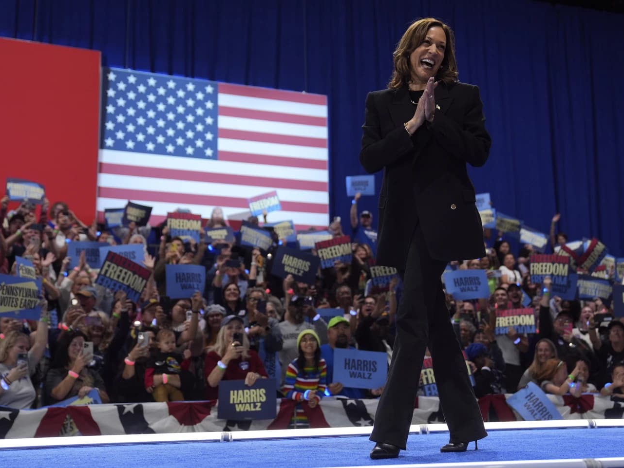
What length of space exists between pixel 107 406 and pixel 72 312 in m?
1.12

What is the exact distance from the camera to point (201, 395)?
5761 millimetres

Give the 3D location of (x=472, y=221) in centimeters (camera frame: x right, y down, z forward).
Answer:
(44, -3, 224)

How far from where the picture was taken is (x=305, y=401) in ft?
18.2

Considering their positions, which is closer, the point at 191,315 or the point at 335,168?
the point at 191,315

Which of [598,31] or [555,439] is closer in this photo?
[555,439]

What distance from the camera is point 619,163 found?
15040mm

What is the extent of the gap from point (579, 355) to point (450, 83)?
16.8 ft

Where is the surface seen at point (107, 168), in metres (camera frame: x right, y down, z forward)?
(-2.71, -0.87, 10.81)

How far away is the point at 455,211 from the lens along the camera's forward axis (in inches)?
87.1

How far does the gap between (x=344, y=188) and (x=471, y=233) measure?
10.3 m

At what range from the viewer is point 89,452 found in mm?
2440

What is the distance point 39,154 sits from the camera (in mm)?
10306

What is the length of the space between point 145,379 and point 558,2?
40.4 feet

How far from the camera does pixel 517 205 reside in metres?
13.9

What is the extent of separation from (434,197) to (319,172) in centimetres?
1008

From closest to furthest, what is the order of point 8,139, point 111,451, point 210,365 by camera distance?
point 111,451 < point 210,365 < point 8,139

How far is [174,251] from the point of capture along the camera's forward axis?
7.33 metres

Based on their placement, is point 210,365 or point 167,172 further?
point 167,172

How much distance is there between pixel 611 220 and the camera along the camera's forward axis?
14779 mm

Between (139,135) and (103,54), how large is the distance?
1366 millimetres

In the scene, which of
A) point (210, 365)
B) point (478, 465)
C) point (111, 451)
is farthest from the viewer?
point (210, 365)

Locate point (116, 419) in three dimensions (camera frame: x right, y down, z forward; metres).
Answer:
(-1.21, 1.15, 5.03)
